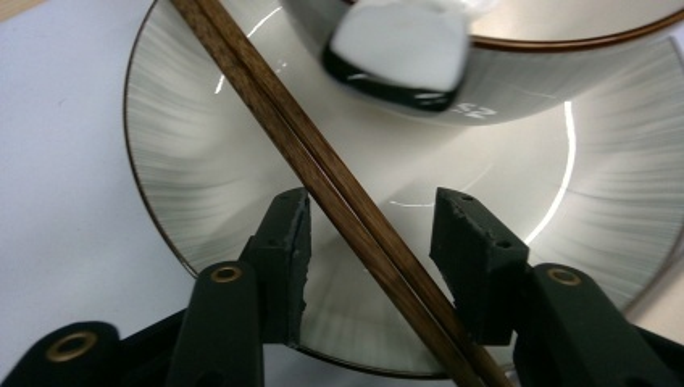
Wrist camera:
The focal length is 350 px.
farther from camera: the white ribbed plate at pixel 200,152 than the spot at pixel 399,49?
Yes

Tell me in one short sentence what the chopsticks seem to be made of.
The chopsticks seem to be made of dark brown wood.

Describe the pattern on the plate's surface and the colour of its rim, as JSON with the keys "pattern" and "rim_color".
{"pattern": "fine grey streaks radiating outward", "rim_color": "brown"}

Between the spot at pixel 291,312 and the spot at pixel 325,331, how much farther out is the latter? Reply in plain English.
The front-to-back separation from the spot at pixel 291,312 back to the spot at pixel 325,331 is 0.024m.

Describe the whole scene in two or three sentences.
A pair of brown chopsticks lies diagonally across a pale plate with a dark rim, between the two black jaws of a gripper. Part of a matching bowl is visible at the top, with a blurry white and black object in front of it. The plate rests on a white surface.

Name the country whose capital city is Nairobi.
Kenya

